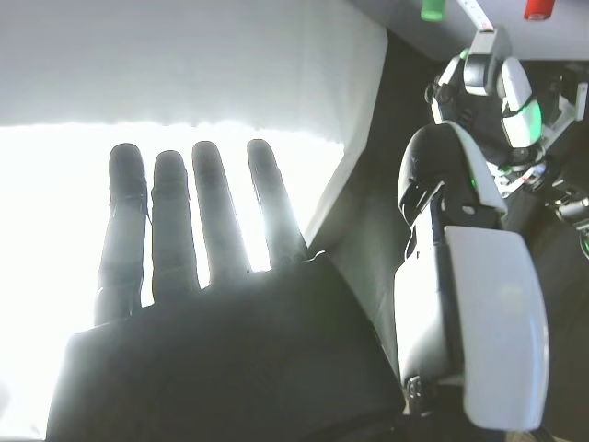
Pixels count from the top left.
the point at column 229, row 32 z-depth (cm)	44.1
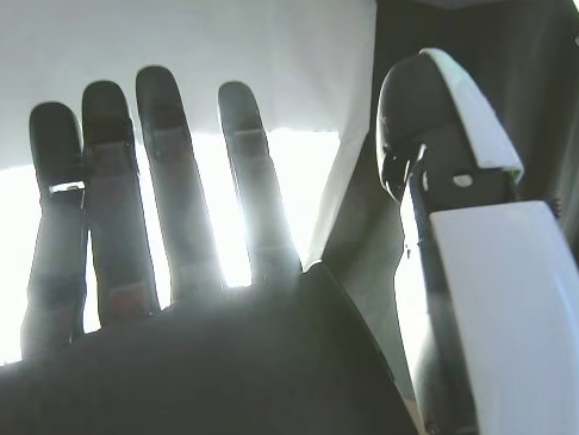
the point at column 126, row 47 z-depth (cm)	51.4
